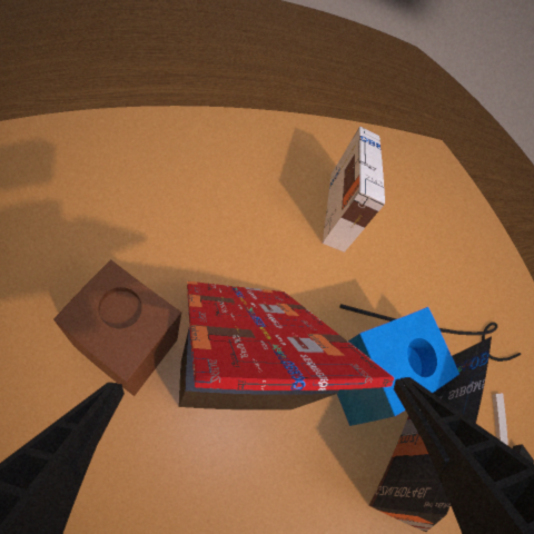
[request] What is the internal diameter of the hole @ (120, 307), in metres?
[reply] 0.029
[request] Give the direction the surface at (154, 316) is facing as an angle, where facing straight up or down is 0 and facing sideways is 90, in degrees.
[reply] 0
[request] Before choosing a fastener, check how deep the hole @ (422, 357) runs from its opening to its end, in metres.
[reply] 0.020
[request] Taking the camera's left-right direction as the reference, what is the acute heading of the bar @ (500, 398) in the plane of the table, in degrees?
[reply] 86
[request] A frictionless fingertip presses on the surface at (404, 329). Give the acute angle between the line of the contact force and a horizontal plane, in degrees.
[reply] 90
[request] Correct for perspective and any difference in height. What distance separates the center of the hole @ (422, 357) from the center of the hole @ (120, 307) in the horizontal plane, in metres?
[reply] 0.226
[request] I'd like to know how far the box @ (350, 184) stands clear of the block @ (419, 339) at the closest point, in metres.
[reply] 0.099
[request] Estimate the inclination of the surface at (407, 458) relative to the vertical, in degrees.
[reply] 0
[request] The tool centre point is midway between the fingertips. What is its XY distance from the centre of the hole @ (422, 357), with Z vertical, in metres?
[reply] 0.168
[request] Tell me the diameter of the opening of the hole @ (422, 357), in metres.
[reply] 0.033
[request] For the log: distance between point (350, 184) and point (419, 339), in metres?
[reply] 0.165
